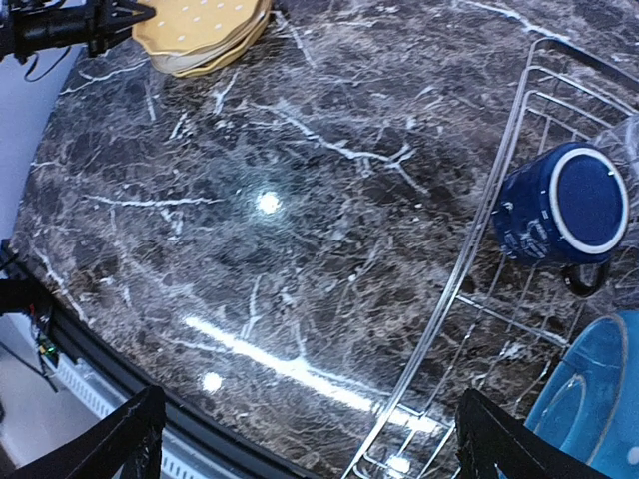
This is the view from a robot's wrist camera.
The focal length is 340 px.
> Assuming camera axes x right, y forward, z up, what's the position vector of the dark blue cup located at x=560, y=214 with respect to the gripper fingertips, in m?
(0.153, 0.077, 0.068)
